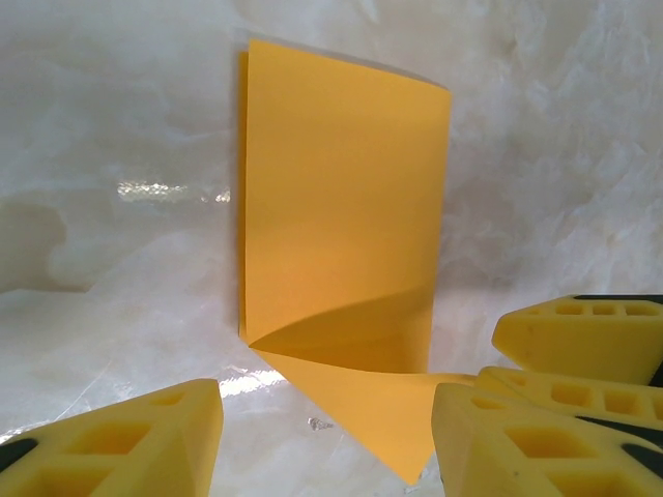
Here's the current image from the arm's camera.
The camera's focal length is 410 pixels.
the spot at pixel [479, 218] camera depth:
20.1 centimeters
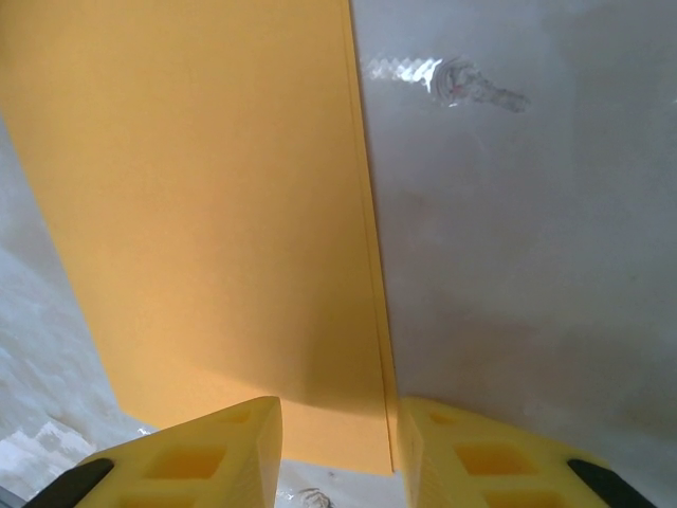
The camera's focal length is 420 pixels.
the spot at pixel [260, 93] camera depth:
7.5 centimeters
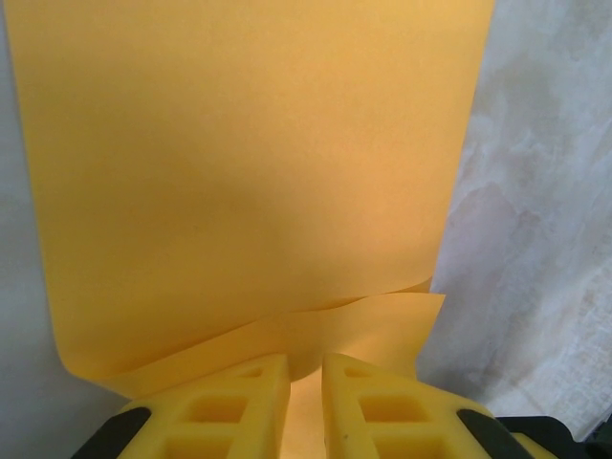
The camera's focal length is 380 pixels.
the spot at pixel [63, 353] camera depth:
6.3 centimeters
